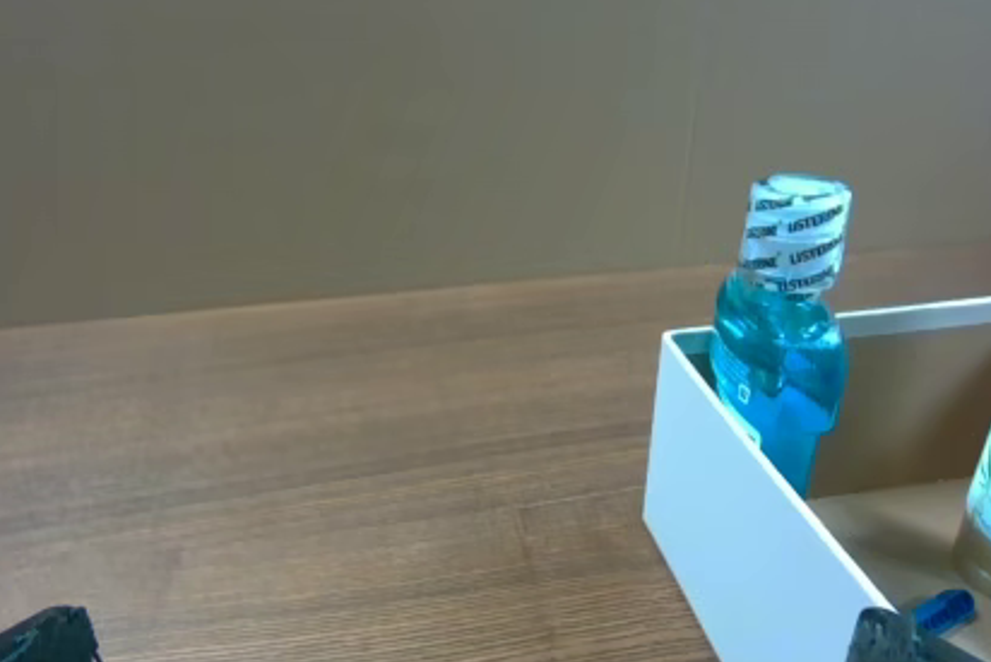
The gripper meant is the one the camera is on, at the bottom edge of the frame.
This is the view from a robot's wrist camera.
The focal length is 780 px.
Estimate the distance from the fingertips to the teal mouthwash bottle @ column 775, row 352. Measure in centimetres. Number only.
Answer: 19.3
